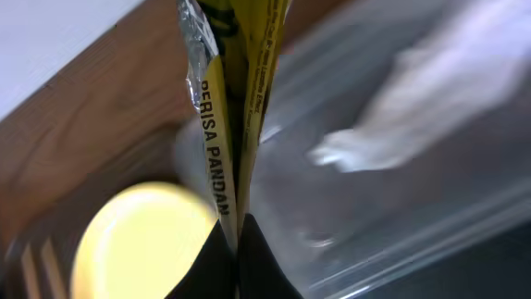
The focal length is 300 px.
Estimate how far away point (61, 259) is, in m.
0.346
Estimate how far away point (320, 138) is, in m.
0.264
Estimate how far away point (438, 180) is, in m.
0.226
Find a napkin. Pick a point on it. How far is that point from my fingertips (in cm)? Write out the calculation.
Where the fingertips would meet: at (231, 241), depth ≈ 9.5 cm
Napkin: at (401, 124), depth ≈ 22.2 cm
Ahead = object depth − fingertip depth = 22.2 − 9.5 = 12.7 cm
Right of the fingertips ≈ 12.6 cm
Down from the fingertips ≈ -4.0 cm
Total distance = √(ahead² + right² + down²) = √(12.7² + 12.6² + (-4.0)²) = 18.3 cm
